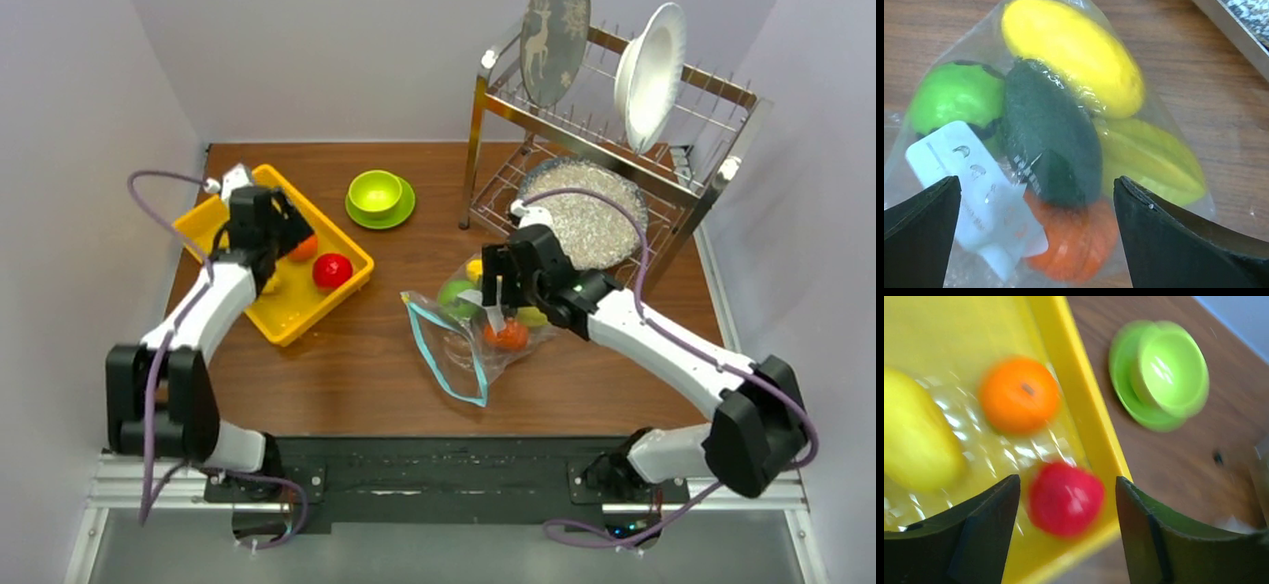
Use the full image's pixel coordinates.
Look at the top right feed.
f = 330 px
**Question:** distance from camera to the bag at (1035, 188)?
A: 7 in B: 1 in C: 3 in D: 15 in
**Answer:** A: 7 in

